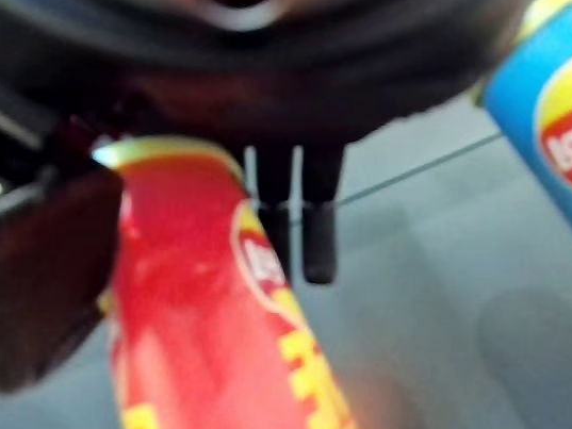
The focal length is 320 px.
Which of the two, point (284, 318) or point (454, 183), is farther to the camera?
point (454, 183)

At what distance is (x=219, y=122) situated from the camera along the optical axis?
0.06 metres

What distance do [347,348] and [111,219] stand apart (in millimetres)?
205

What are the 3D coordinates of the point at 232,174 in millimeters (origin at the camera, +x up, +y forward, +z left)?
(11, 88, 15)

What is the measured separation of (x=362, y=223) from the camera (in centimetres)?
25.5

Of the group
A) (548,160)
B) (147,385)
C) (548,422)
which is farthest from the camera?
(548,422)

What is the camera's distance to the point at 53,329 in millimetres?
69

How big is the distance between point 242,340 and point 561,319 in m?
0.24

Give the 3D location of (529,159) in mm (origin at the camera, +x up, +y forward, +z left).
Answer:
(22, 130, -95)

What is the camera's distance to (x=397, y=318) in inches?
9.13

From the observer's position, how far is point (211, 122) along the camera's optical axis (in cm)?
6.4

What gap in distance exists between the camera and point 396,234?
249mm

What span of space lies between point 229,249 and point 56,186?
39mm

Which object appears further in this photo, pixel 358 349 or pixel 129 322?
pixel 358 349

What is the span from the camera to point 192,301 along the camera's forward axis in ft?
0.24

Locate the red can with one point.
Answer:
[218, 339]

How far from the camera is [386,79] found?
5.6cm
